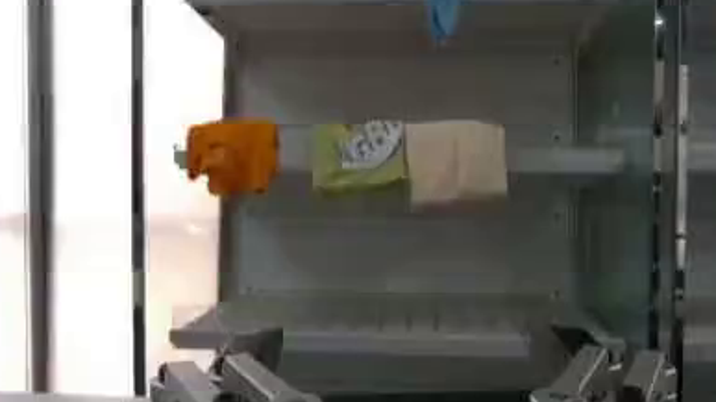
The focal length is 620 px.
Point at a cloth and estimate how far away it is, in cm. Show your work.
Pixel: (454, 147)
Edges: (407, 165), (503, 158)
Span in pixels = √((503 − 407)² + (165 − 158)²) = 96 px
Physical span ≈ 18.6 cm
Depth = focal length × physical span ÷ span in pixels = 620 × 18.6 ÷ 96 = 120.1 cm
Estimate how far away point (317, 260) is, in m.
1.583
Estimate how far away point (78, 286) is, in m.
1.898
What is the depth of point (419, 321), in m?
1.311
